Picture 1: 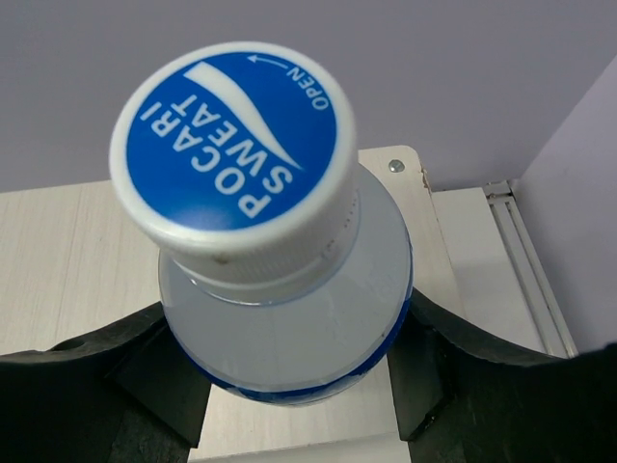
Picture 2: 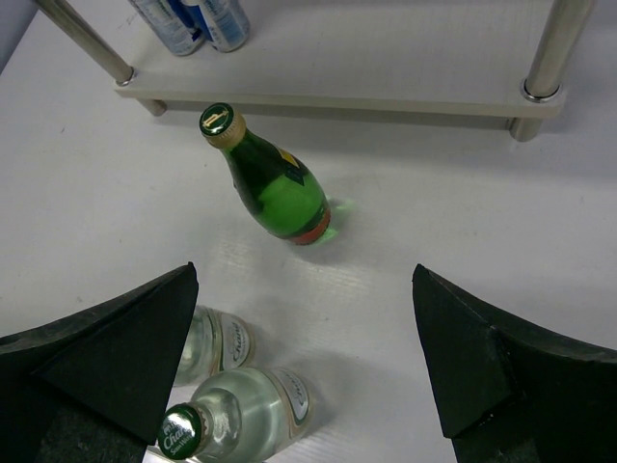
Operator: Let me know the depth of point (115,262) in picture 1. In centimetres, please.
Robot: 26.3 cm
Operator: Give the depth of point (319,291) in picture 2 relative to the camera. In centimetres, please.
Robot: 38.0 cm
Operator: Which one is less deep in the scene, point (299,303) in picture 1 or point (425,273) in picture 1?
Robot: point (299,303) in picture 1
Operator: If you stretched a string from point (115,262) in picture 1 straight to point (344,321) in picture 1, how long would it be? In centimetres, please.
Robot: 22.9 cm
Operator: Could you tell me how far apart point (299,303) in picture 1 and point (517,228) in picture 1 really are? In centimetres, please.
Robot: 68.7 cm
